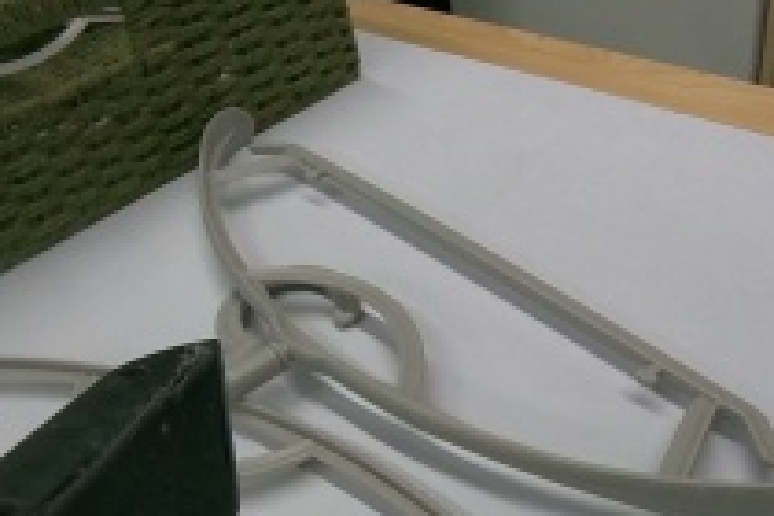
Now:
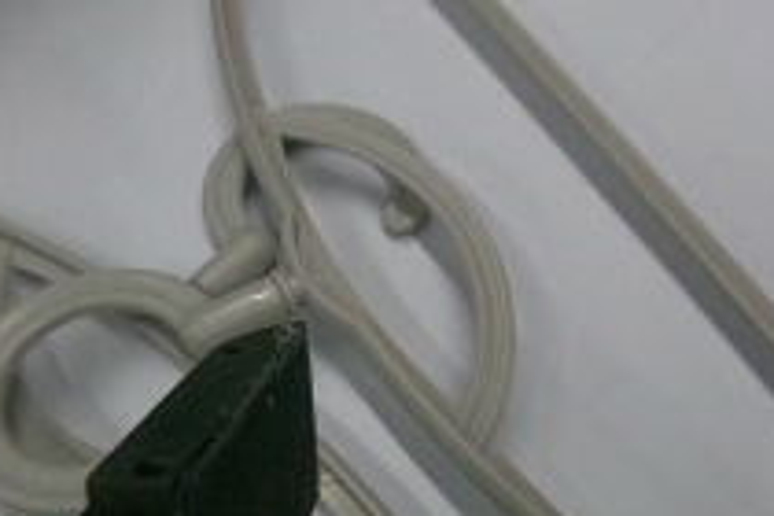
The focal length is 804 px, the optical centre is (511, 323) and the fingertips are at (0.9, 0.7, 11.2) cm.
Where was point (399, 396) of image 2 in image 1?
[357, 395]
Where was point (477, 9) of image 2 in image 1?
[374, 200]
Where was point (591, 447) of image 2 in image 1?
[486, 403]
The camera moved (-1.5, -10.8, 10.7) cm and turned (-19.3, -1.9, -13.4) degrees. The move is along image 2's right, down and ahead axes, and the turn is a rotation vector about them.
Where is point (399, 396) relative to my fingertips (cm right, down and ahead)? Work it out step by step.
Same point in image 1: (357, 395)
Lens distortion: small
Without the rotation = (357, 395) rotated by (19.3, 1.9, 13.4) degrees = (399, 86)
Parallax in y = 86 − 396 = -310 px
Pixels from centre = 86 − 323 = -237 px
Depth = (focal length × move down − pixels from centre × move ahead) / parallax = (804 × (-10.8) − (-237) × 10.7) / (-310) = (-8683.2 − (-2535.9)) / (-310) = -6147.3 / (-310) = 19.8 cm
Right of the camera = (x − centre x) × depth / focal length = (399 − 511) × 19.8 / 804 = -2.8 cm
Down from the camera = (y − centre y) × depth / focal length = (396 − 323) × 19.8 / 804 = 1.8 cm
Offset = (right, down, depth) − fingertips = (-2.8, 1.8, 19.8) − (0.9, 0.7, 11.2) = (-3.7, 1.1, 8.6) cm
If I closed now, would that point be between the fingertips? no
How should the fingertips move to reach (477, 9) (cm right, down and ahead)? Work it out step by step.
Same point in image 1: (374, 200)
Lens distortion: small
Without the rotation = (374, 200) rotated by (19.3, 1.9, 13.4) degrees = (456, -131)
Parallax in y = -131 − 9 = -140 px
Pixels from centre = -131 − 323 = -454 px
Depth = (focal length × move down − pixels from centre × move ahead) / parallax = (804 × (-10.8) − (-454) × 10.7) / (-140) = (-8683.2 − (-4857.8)) / (-140) = -3825.4 / (-140) = 27.3 cm
Right of the camera = (x − centre x) × depth / focal length = (477 − 511) × 27.3 / 804 = -1.2 cm
Down from the camera = (y − centre y) × depth / focal length = (9 − 323) × 27.3 / 804 = -10.7 cm
Offset = (right, down, depth) − fingertips = (-1.2, -10.7, 27.3) − (0.9, 0.7, 11.2) = (-2.1, -11.4, 16.1) cm
If I closed now, would that point be between the fingertips? no
